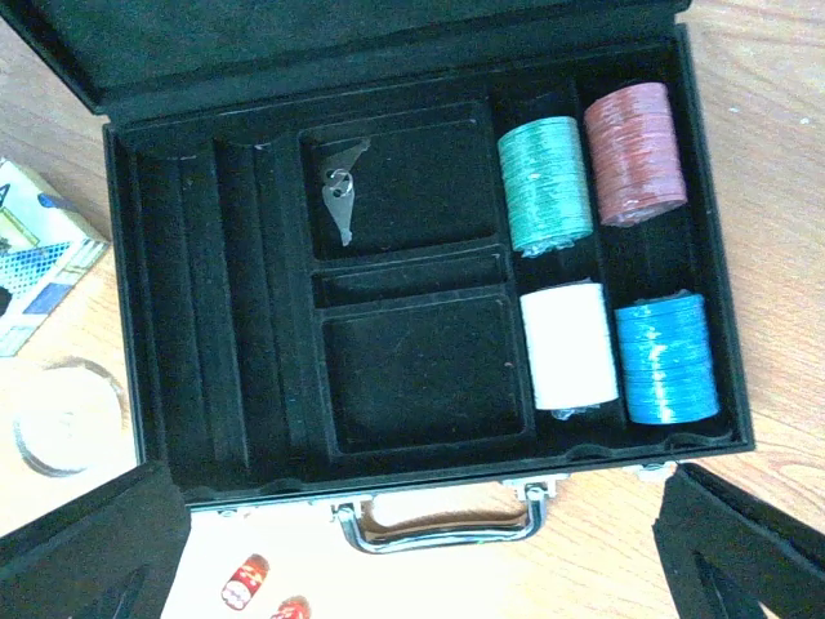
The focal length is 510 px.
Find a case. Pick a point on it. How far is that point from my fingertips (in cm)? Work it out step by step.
Where the fingertips would meet: at (418, 487), depth ≈ 9.5 cm
Case: at (304, 366), depth ≈ 27.0 cm
Forward = object depth − fingertip depth = 27.0 − 9.5 = 17.5 cm
Right of the fingertips ≈ -5.9 cm
Down from the fingertips ≈ -0.3 cm
Total distance = √(forward² + right² + down²) = √(17.5² + (-5.9)² + (-0.3)²) = 18.5 cm
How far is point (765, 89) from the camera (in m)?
0.27
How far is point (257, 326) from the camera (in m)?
0.27
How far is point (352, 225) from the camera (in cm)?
27.4
